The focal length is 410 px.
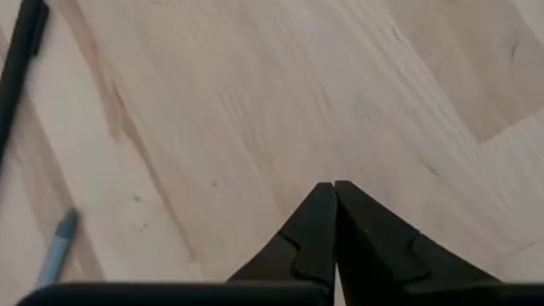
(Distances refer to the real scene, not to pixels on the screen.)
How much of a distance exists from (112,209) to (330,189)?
5.88 inches

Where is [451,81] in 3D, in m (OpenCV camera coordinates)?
(0.083, -0.033, 0.181)

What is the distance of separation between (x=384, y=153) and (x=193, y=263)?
0.105 meters

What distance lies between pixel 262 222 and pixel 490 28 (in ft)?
0.457

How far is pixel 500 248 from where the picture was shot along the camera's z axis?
0.172m

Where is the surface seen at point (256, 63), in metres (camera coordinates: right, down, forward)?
(-0.008, -0.045, 0.203)

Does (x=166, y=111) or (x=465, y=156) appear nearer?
(x=465, y=156)

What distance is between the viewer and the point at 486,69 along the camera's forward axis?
0.585 feet

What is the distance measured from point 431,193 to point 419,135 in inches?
1.04

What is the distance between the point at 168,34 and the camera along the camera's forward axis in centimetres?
21.5

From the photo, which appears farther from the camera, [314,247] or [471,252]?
[471,252]

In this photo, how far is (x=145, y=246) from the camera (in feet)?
0.682

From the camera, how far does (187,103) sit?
0.209m

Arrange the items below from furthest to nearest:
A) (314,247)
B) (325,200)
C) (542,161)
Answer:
(542,161) > (325,200) > (314,247)

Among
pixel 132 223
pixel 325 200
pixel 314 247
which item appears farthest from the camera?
pixel 132 223

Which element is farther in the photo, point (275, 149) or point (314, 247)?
point (275, 149)

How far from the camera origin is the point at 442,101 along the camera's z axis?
182 mm

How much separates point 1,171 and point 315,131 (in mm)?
173

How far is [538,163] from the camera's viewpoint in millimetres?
171

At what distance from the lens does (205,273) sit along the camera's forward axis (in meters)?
0.200

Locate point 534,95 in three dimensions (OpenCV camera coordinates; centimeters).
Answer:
(11.7, -2.6, 17.3)

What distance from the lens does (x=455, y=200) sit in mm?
177

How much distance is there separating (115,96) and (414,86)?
0.153 m
